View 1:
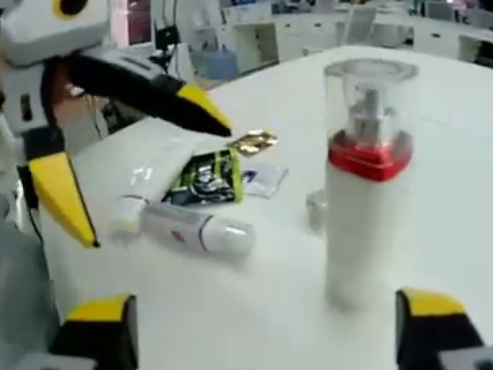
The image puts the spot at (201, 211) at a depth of 0.316 m.
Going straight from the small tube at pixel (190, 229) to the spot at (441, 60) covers 0.976 m.
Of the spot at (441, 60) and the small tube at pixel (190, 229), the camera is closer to the small tube at pixel (190, 229).
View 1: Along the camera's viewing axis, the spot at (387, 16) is 2.143 m out.
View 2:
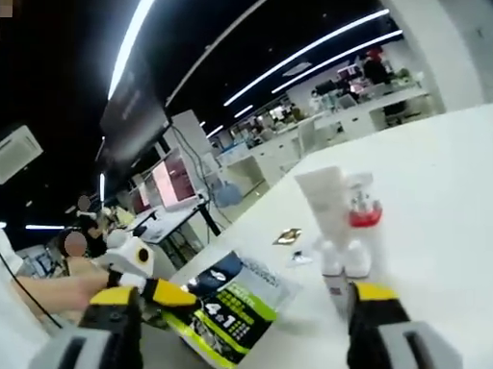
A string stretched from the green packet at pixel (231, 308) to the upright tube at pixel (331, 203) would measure 0.165 m.
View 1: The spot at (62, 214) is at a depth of 0.114 m.
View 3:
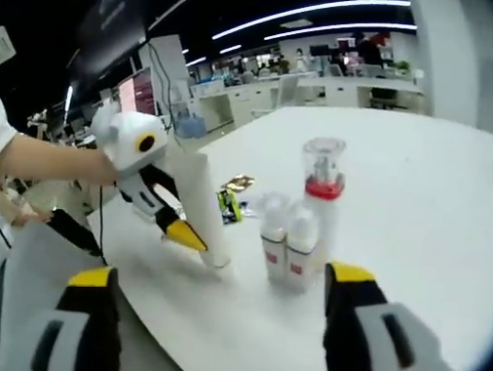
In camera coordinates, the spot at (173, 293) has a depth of 0.249 m.
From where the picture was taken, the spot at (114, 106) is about 0.184 m away.
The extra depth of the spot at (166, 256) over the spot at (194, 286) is 0.058 m.
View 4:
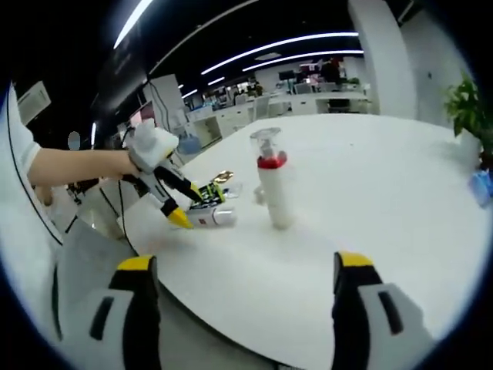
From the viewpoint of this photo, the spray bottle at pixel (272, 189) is 0.235 m away.
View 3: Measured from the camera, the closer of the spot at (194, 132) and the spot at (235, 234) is the spot at (235, 234).
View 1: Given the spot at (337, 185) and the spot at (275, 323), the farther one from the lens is the spot at (275, 323).
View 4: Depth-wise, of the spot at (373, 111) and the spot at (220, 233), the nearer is the spot at (220, 233).
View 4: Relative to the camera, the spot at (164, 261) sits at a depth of 0.271 m.
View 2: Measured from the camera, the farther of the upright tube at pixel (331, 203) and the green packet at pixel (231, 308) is the upright tube.
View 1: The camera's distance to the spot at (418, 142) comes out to 0.348 m.
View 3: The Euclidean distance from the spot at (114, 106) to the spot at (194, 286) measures 0.257 m.
